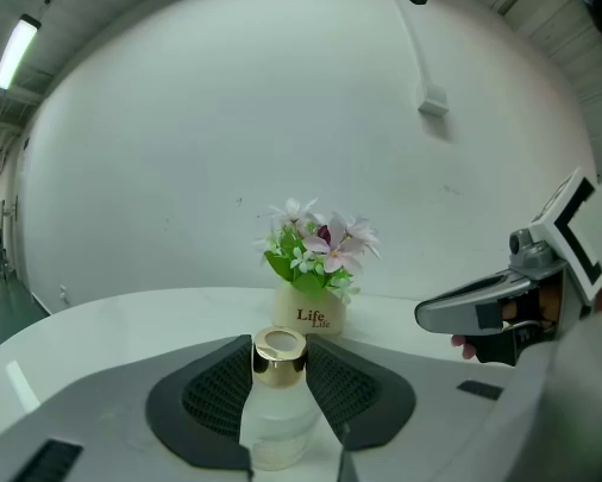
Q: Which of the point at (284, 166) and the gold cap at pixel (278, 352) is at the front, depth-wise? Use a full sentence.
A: Checking the point at (284, 166) against the gold cap at pixel (278, 352), the one with less depth is the gold cap at pixel (278, 352).
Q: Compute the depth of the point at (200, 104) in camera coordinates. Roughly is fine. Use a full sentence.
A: The photo places the point at (200, 104) at a depth of 42 cm.
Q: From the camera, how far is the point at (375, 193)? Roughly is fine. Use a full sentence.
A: Along the camera's viewing axis, the point at (375, 193) is 43 cm out.
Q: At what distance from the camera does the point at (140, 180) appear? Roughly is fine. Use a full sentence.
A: The z-distance from the camera to the point at (140, 180) is 44 cm.
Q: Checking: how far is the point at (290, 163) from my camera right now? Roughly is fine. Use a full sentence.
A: Relative to the camera, the point at (290, 163) sits at a depth of 43 cm.
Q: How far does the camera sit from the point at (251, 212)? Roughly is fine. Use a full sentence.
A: The estimated depth of the point at (251, 212) from the camera is 44 cm.
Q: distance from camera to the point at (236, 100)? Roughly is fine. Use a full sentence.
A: From where the picture was taken, the point at (236, 100) is about 42 cm away.
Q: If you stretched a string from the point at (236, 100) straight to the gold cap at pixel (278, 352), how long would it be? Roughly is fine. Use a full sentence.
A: Taking depth into account, the point at (236, 100) and the gold cap at pixel (278, 352) are 60 cm apart.
